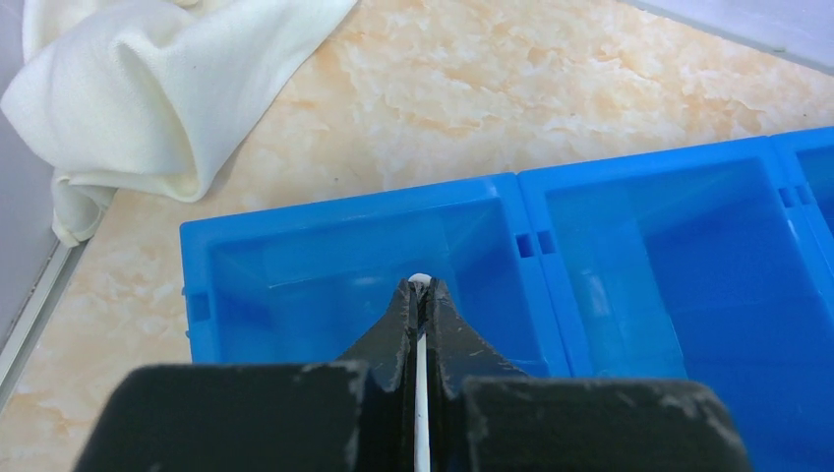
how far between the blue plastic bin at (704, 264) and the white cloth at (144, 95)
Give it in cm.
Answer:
34.1
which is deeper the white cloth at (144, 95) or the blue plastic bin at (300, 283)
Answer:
blue plastic bin
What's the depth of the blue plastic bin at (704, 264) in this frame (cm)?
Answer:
27.5
